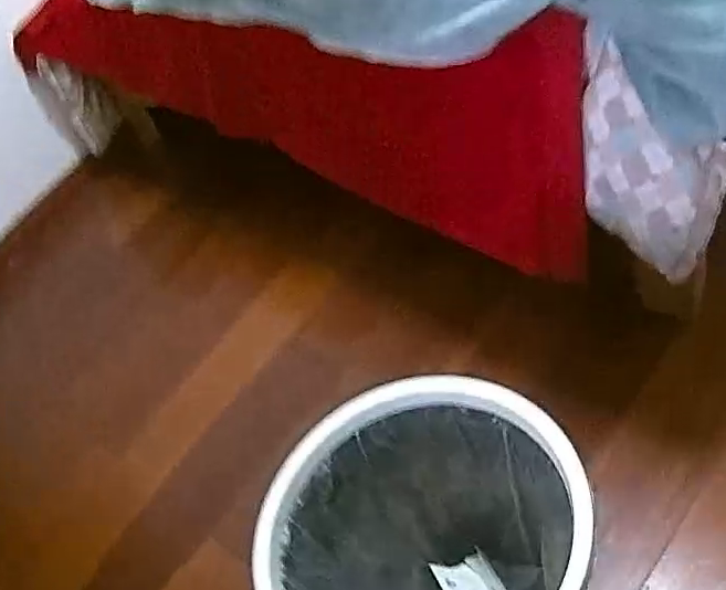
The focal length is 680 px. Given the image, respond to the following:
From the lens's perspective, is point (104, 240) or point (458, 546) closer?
point (458, 546)

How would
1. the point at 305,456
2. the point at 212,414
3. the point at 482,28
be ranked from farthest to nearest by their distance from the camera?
the point at 212,414 → the point at 482,28 → the point at 305,456

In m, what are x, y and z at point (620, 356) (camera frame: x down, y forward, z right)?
(0.069, 0.804, 0.318)

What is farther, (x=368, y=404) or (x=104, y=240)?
(x=104, y=240)

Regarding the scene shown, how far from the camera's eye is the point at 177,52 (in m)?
1.093

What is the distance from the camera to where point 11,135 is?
59.67 inches

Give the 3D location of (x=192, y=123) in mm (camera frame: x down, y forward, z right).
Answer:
(-452, 1679, -436)

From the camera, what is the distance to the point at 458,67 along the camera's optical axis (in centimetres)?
68.2

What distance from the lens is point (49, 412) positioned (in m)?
1.125

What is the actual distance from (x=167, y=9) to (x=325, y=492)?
0.843 m

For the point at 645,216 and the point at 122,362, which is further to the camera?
the point at 122,362

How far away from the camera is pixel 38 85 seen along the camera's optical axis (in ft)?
4.982

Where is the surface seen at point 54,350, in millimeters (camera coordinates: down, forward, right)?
(79, 1244, -606)

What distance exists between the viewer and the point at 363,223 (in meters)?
1.145

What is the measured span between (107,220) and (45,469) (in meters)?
0.648

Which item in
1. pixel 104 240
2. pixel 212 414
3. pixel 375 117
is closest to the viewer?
pixel 375 117

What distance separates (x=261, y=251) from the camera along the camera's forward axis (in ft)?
3.910

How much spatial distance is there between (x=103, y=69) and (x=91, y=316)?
53.5cm

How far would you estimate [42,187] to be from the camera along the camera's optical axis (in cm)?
162.9

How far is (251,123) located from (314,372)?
1.437ft

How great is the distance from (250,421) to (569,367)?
43.9cm

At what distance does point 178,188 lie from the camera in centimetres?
146.0

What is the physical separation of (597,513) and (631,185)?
351 mm
